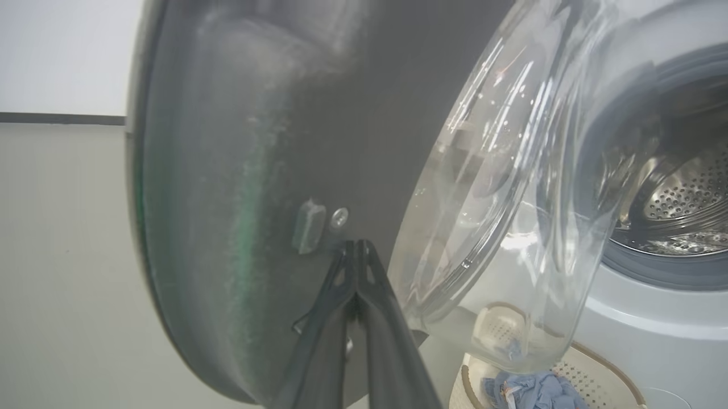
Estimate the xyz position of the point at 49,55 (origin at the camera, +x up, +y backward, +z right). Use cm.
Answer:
(36.3, -68.9, -79.7)

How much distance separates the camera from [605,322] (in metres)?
0.465

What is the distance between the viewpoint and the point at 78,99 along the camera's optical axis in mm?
743

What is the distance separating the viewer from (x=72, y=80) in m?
0.716

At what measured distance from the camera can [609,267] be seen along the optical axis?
17.52 inches

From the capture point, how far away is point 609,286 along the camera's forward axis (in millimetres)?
448

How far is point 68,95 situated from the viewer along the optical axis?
2.398 ft

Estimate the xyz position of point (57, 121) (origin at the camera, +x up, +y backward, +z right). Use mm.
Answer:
(209, -756, -836)

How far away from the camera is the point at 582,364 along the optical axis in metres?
0.498

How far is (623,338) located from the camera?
0.456 meters

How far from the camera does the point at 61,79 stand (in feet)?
2.319

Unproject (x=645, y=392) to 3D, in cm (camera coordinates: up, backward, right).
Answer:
(-33.7, -46.2, 49.2)
